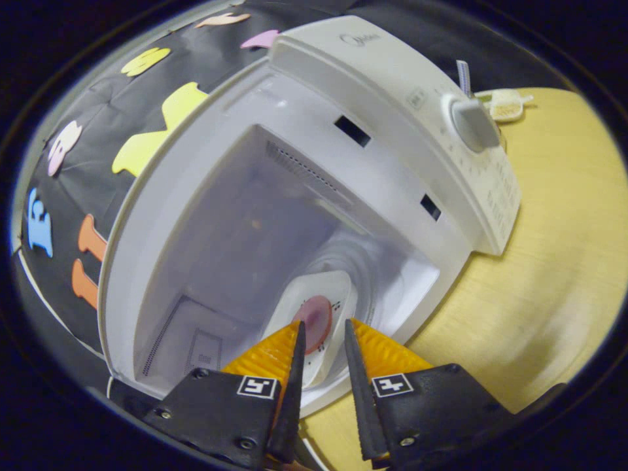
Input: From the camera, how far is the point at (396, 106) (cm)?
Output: 7.0 cm.
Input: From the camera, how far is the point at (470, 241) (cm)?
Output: 14.5 cm.
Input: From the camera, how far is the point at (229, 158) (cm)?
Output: 9.5 cm.
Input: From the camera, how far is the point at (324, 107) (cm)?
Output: 9.0 cm.
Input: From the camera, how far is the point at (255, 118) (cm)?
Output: 8.1 cm.
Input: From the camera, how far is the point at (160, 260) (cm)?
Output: 8.3 cm.
